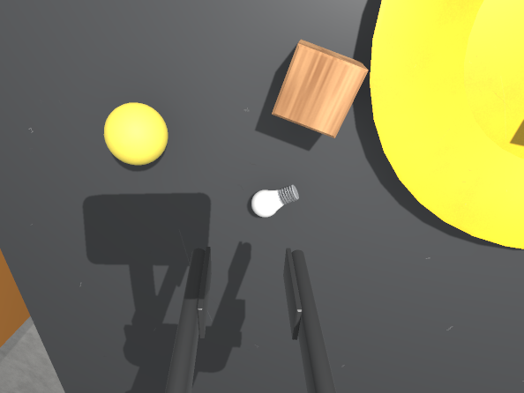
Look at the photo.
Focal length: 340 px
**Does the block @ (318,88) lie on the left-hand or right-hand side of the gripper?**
right

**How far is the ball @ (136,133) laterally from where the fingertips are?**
2.8 inches to the left

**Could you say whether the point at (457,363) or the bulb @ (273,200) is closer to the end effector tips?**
the bulb @ (273,200)

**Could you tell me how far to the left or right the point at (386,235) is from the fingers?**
4.3 inches to the right

